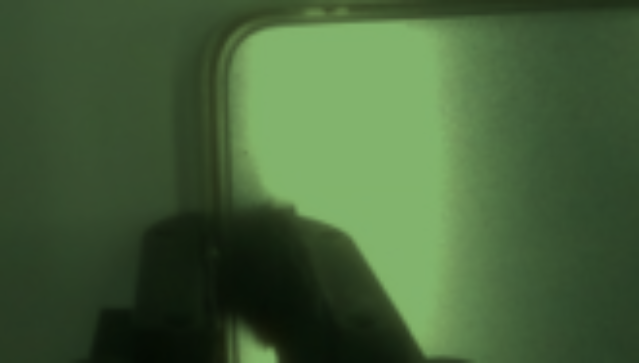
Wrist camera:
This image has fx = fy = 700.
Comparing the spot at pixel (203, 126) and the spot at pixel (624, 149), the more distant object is the spot at pixel (624, 149).
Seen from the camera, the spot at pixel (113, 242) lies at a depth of 10.6 centimeters.
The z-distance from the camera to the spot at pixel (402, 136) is 11.6 centimeters.
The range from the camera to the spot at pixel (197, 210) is 10.8 centimeters.
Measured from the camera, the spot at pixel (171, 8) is 10.2 centimeters away.
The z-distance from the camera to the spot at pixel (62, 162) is 10.1 centimeters.
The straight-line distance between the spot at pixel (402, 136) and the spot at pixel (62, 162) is 5.4 centimeters.
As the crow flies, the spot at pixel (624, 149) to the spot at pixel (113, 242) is 8.6 centimeters.
